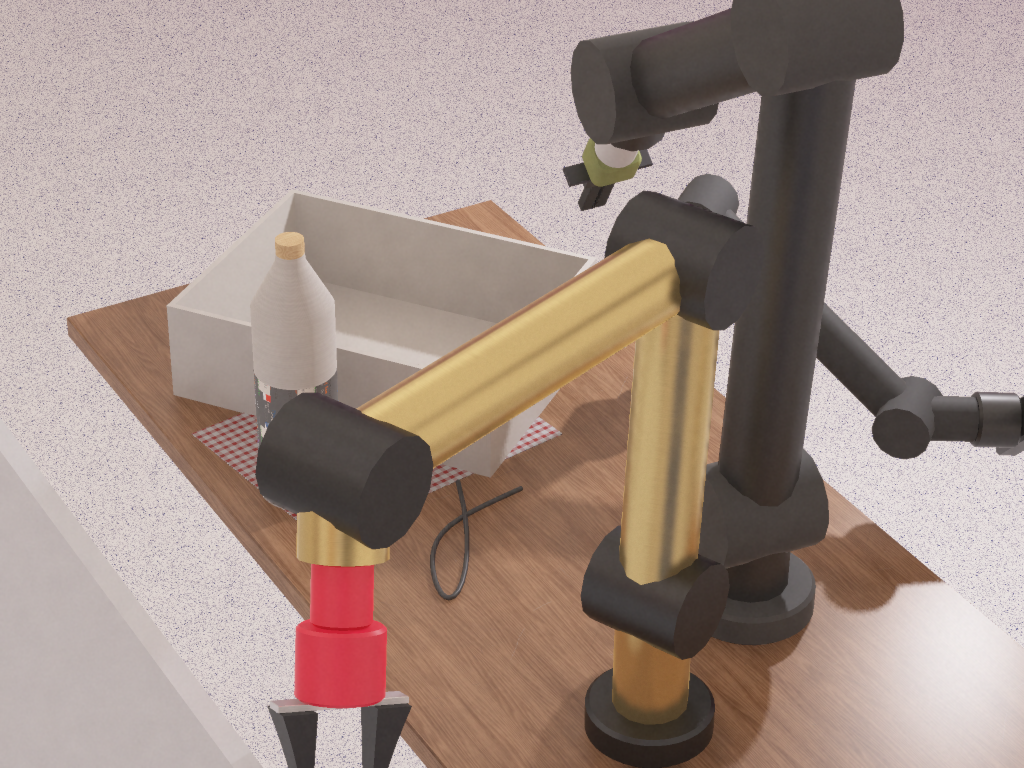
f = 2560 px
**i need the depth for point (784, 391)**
2.41 meters

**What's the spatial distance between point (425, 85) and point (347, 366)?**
2.36 meters

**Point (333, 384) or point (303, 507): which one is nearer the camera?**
Point (303, 507)

